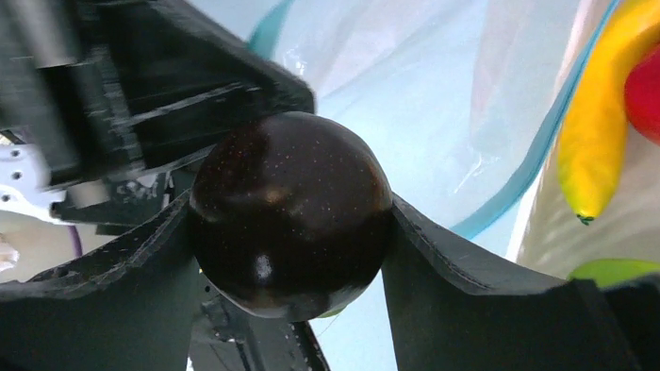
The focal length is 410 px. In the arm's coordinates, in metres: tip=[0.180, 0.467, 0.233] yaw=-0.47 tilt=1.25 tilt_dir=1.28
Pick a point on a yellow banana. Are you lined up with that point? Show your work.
Yellow banana: at (591, 142)
Where the gripper would land if lowered vertically: (292, 199)
Offset right in the image ~ 0.119 m
Offset up in the image ~ 0.053 m
Image right, in the arm's axes = (cos(yaw), sin(yaw)) = (cos(-0.47), sin(-0.47)) = (0.892, -0.453)
Image up, in the arm's axes = (-sin(yaw), cos(yaw)) = (0.453, 0.892)
Move = offset right * image right + offset up * image up = 0.119 * (0.892, -0.453) + 0.053 * (0.453, 0.892) = (0.130, -0.007) m
New position = tip + move = (0.180, 0.467) + (0.130, -0.007) = (0.310, 0.460) m
Distance to move = sqrt(0.130**2 + (-0.007)**2) = 0.130 m
Lined up (within 0.02 m)? 0.130 >= 0.02, so no
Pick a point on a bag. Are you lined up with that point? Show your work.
Bag: at (433, 23)
Where the gripper would land if lowered vertically: (292, 199)
Offset right in the image ~ 0.034 m
Offset up in the image ~ 0.190 m
Image right, in the arm's axes = (cos(yaw), sin(yaw)) = (cos(-0.47), sin(-0.47)) = (0.892, -0.453)
Image up, in the arm's axes = (-sin(yaw), cos(yaw)) = (0.453, 0.892)
Move = offset right * image right + offset up * image up = 0.034 * (0.892, -0.453) + 0.190 * (0.453, 0.892) = (0.116, 0.154) m
New position = tip + move = (0.180, 0.467) + (0.116, 0.154) = (0.296, 0.621) m
Distance to move = sqrt(0.116**2 + 0.154**2) = 0.193 m
Lined up (within 0.02 m)? 0.193 >= 0.02, so no
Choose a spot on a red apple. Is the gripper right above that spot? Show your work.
Red apple: at (658, 82)
Where the gripper would land if lowered vertically: (292, 199)
Offset right in the image ~ 0.153 m
Offset up in the image ~ 0.077 m
Image right, in the arm's axes = (cos(yaw), sin(yaw)) = (cos(-0.47), sin(-0.47)) = (0.892, -0.453)
Image up, in the arm's axes = (-sin(yaw), cos(yaw)) = (0.453, 0.892)
Move = offset right * image right + offset up * image up = 0.153 * (0.892, -0.453) + 0.077 * (0.453, 0.892) = (0.171, -0.001) m
New position = tip + move = (0.180, 0.467) + (0.171, -0.001) = (0.351, 0.466) m
Distance to move = sqrt(0.171**2 + (-0.001)**2) = 0.171 m
Lined up (within 0.02 m)? 0.171 >= 0.02, so no
